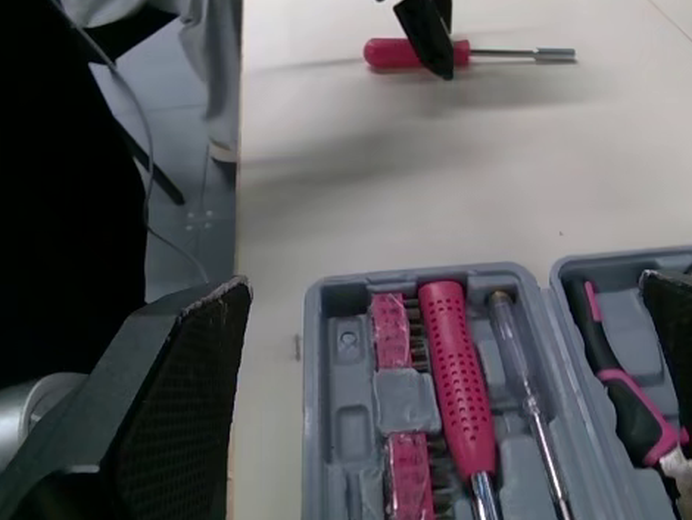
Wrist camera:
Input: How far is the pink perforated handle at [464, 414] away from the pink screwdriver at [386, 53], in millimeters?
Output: 313 millimeters
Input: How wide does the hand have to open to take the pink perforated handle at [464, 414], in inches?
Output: 1 inch
